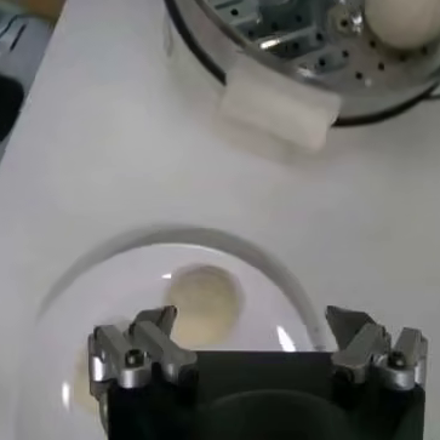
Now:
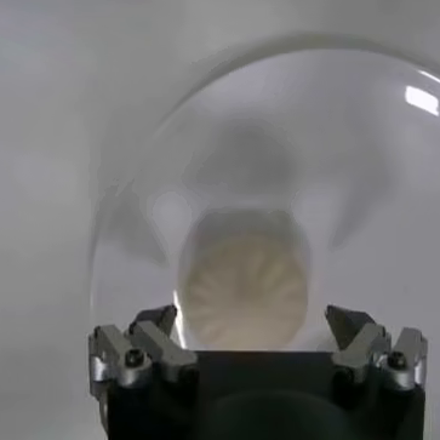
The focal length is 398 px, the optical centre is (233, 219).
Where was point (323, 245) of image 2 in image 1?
hidden
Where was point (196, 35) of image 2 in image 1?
[146, 207]
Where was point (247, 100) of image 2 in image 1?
[159, 256]
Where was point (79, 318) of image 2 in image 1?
[15, 357]
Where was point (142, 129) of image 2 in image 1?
[95, 252]
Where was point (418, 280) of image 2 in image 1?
hidden
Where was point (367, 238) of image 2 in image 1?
hidden
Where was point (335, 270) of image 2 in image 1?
hidden
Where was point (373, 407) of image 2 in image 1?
on the gripper
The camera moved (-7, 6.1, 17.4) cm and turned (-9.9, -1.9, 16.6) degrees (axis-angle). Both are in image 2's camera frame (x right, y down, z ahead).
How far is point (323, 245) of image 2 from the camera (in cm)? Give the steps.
Same point in image 1: hidden, so can't triangulate
Estimated depth ~ 27.5 cm
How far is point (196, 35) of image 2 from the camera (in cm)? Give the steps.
Same point in image 1: (146, 207)
Lens distortion: small
Without the rotation = (146, 207) rotated by (9.9, 1.9, -16.6) degrees = (149, 162)
Parallax in y = 162 - 35 = 127 px
Pixels from centre = 162 - 219 = -57 px
Depth = (focal length * move down - pixels from centre * move ahead) / parallax = (398 * 6.1 - (-57) * 17.4) / 127 = (2427.8 - (-991.8)) / 127 = 3419.6 / 127 = 26.9 cm
